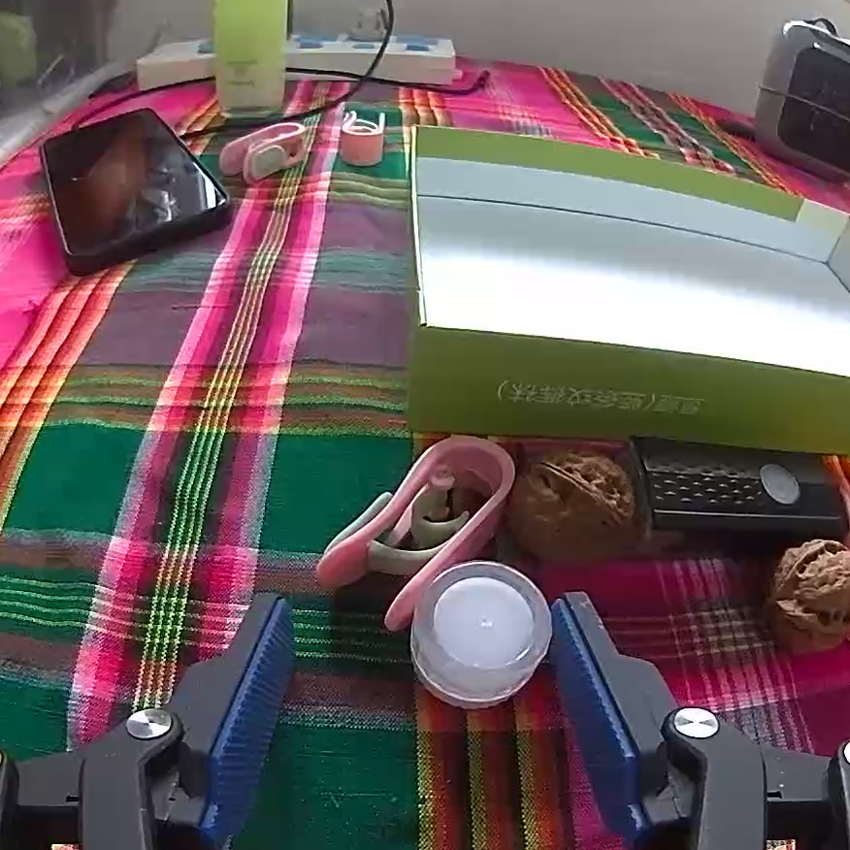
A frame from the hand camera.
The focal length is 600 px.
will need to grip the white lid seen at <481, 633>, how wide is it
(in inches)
1.0 in
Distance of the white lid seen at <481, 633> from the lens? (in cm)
11.1 cm
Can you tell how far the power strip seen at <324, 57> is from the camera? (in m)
0.373 m
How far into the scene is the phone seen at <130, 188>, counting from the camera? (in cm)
23.2 cm
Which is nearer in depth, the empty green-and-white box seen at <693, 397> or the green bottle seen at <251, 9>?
the empty green-and-white box
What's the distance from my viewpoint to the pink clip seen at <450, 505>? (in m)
0.136 m
